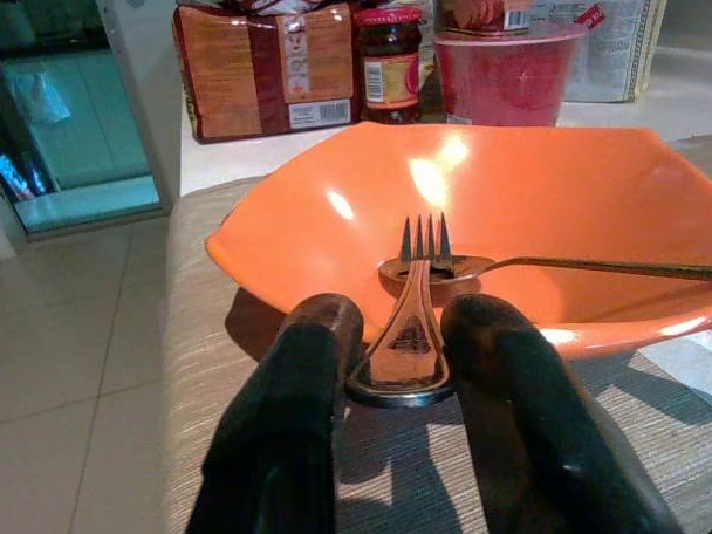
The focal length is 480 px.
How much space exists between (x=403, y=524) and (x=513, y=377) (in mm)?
90

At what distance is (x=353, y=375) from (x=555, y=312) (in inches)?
5.26

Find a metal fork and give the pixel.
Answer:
(417, 306)

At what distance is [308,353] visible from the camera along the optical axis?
0.238 feet

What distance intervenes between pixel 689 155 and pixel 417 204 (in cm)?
24.2

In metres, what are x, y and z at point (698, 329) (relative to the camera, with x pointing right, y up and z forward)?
(0.082, -0.015, 0.112)

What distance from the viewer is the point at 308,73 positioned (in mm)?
449

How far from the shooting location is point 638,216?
0.644 feet

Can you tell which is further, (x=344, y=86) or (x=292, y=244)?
(x=344, y=86)

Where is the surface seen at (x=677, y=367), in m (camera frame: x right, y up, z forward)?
(0.123, -0.038, 0.177)

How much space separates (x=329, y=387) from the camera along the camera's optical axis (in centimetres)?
6.7

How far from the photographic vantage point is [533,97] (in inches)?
15.25

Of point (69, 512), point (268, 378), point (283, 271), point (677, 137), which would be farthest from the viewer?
point (69, 512)

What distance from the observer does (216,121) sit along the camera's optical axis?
45.7 centimetres

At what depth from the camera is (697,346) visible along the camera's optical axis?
18.6cm

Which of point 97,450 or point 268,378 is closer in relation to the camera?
point 268,378

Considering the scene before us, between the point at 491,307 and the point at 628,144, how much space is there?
17.4 cm

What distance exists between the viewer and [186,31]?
415 mm

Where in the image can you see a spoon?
(546, 265)
